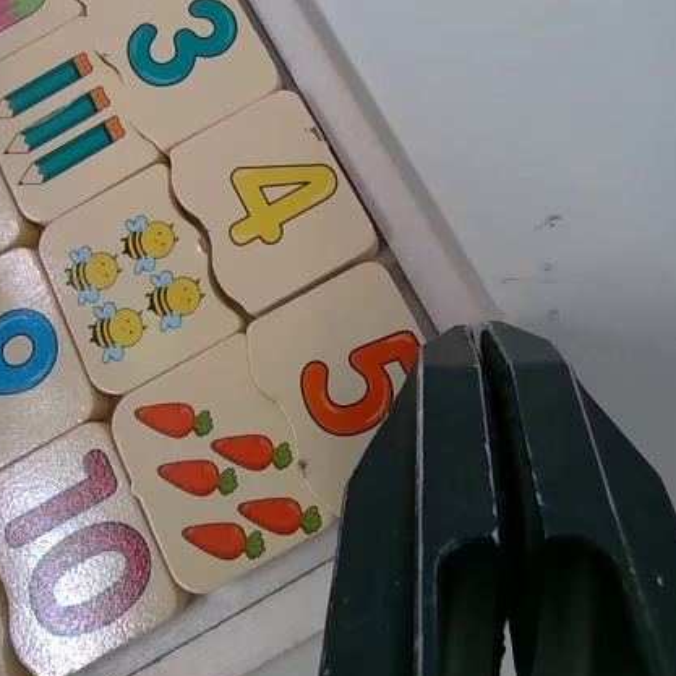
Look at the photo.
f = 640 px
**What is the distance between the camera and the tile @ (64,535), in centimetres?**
10.7 cm

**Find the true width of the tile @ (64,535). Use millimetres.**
26 mm

